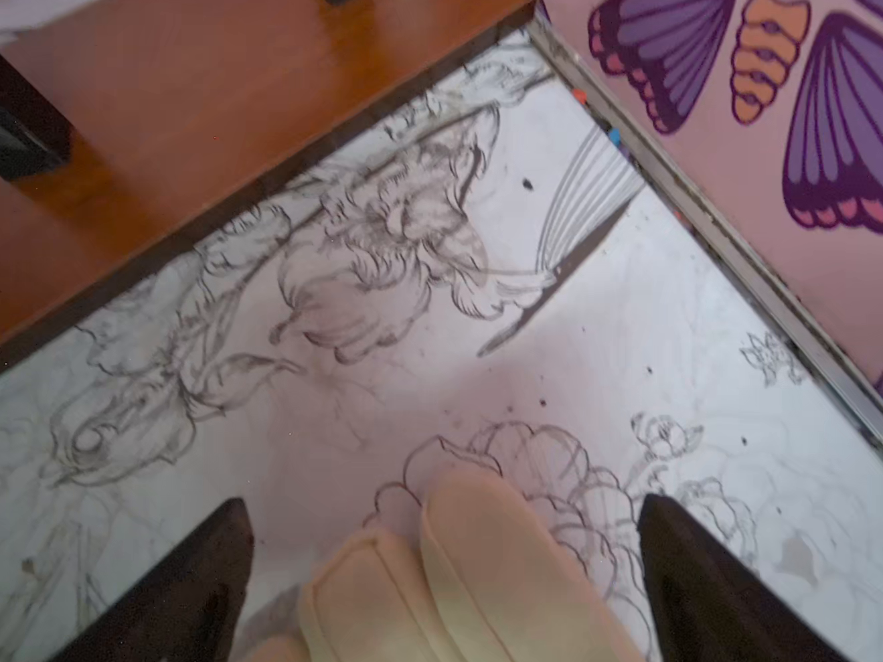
[INFO] jaw tip to the beige glove seen at (485, 585) distance (centimeters): 5
